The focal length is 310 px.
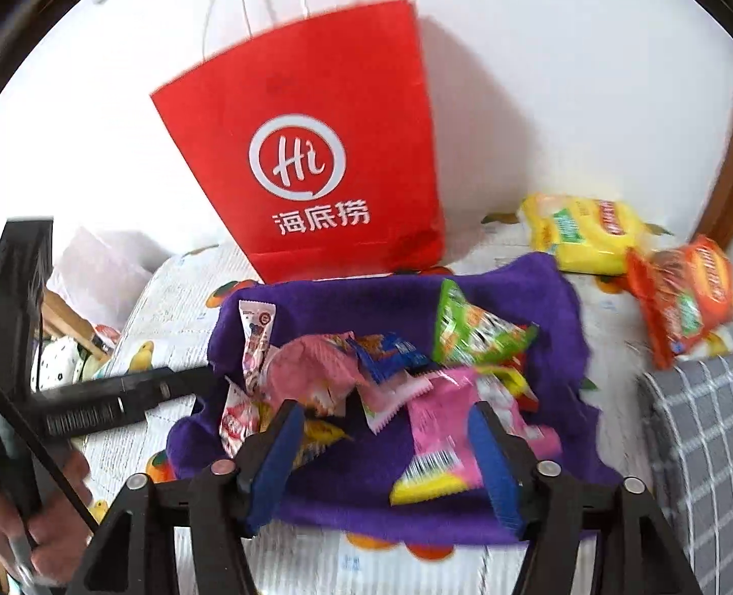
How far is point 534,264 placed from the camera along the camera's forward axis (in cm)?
26.2

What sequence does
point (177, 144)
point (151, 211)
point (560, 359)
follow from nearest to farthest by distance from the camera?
point (560, 359), point (177, 144), point (151, 211)

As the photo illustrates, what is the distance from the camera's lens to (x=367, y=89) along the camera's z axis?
0.191m

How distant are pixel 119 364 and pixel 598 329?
0.624 meters

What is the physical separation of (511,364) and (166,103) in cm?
35.3

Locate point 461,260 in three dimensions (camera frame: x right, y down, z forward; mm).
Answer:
(106, -43, 343)

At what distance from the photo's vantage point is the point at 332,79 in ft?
0.610

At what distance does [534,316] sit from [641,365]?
125 mm

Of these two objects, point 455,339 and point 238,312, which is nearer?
point 455,339

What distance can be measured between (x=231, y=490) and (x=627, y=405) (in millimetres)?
292

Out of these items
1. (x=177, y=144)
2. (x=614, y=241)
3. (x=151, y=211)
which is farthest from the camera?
(x=151, y=211)

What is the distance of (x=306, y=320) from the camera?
31.6 cm

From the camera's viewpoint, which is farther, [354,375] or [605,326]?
[605,326]

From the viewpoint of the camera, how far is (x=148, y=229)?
18.45 inches

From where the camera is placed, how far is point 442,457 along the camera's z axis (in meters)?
0.159

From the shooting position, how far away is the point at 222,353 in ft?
0.940

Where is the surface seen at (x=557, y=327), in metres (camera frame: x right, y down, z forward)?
(0.158, 0.022, 0.225)

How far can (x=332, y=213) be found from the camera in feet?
0.934

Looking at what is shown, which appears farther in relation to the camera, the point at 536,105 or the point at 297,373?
the point at 536,105

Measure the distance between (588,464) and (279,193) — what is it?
13.07 inches

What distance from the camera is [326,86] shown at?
19.1cm

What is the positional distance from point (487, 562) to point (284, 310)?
29.4 cm

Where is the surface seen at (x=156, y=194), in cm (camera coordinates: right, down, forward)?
(-34.3, -17.6, 40.9)
